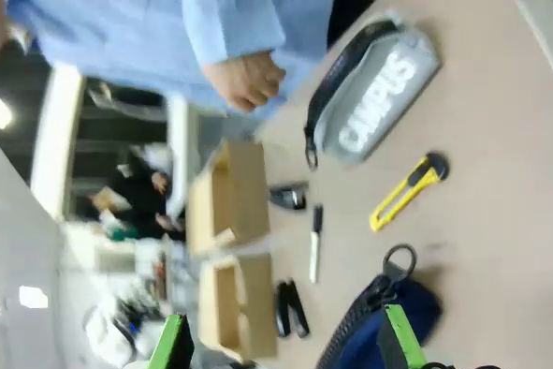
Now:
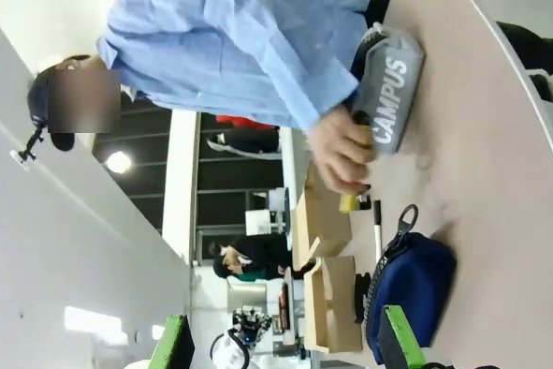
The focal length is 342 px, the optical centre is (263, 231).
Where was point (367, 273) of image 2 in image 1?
[292, 282]
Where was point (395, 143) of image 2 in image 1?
[364, 152]
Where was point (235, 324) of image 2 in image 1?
[120, 311]
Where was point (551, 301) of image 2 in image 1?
out of view
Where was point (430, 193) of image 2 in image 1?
[412, 224]
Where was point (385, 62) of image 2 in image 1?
[386, 59]
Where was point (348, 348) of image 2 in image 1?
[261, 354]
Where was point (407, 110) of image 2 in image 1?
[394, 119]
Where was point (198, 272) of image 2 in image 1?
[66, 229]
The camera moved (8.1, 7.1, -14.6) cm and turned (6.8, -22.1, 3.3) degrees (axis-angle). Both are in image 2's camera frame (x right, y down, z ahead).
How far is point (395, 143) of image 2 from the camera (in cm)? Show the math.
In image 1: (364, 152)
Lens distortion: too large to triangulate
Depth ≈ 52.1 cm
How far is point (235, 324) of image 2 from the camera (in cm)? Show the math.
In image 1: (120, 311)
Lens distortion: too large to triangulate
Depth ≈ 127.6 cm
